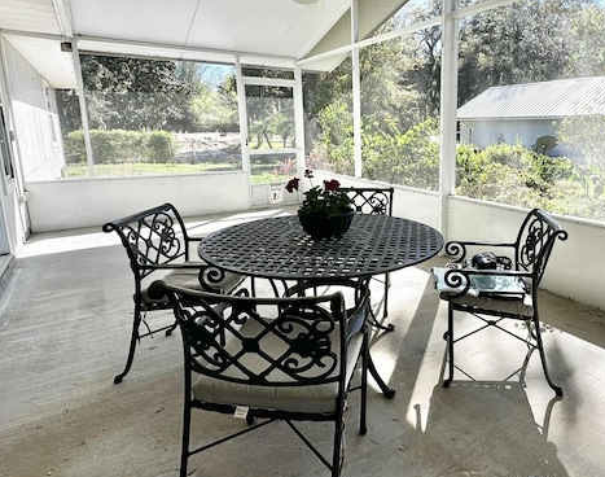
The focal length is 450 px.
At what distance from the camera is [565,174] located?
336cm

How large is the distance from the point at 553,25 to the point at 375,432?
10.7 ft

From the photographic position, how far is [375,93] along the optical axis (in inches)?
220

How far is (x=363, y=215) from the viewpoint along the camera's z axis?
2.98 m

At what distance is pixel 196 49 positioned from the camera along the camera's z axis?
680 centimetres

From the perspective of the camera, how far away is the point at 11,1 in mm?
4437

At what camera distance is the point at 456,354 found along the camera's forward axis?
2.56m

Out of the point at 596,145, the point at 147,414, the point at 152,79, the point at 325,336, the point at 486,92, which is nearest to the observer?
the point at 325,336

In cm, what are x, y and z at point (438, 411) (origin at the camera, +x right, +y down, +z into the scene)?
(64, 81, 204)

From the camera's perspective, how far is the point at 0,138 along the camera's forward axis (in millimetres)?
4949

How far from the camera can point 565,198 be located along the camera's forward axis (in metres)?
3.37

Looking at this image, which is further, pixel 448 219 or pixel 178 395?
pixel 448 219

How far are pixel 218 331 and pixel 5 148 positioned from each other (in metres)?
4.98

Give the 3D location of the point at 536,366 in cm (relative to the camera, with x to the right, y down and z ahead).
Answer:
(130, 71, 240)

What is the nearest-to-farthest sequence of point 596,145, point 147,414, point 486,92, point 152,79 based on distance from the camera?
point 147,414 < point 596,145 < point 486,92 < point 152,79

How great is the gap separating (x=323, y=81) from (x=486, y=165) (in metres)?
3.59

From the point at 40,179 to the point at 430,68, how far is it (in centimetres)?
516

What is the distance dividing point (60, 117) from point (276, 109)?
314 centimetres

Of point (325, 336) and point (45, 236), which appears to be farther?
point (45, 236)

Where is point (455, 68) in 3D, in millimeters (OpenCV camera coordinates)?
(1473, -1631, 4286)

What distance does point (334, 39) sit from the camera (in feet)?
21.1

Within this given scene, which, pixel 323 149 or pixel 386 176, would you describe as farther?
pixel 323 149

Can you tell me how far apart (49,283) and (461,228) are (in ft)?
12.6
